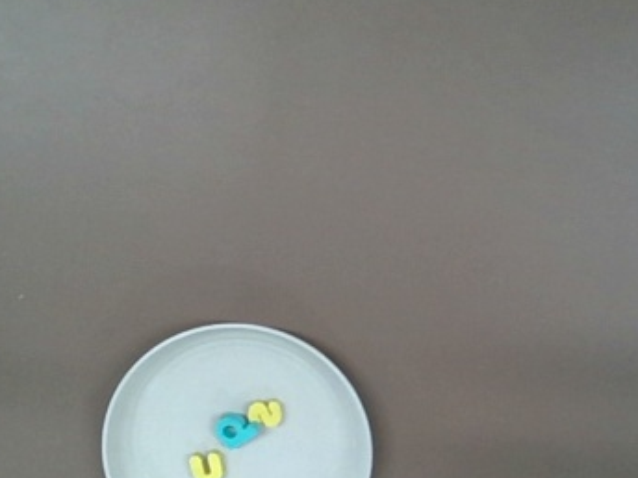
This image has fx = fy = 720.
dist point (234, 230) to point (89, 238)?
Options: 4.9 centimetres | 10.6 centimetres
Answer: 10.6 centimetres
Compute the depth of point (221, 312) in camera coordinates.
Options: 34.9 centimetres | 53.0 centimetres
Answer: 53.0 centimetres
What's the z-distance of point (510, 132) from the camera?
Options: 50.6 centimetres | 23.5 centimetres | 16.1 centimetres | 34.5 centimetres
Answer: 50.6 centimetres
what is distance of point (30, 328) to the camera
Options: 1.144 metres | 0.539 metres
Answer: 0.539 metres
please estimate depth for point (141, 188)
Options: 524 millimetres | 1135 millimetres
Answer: 524 millimetres
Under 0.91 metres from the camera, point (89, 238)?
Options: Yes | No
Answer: Yes
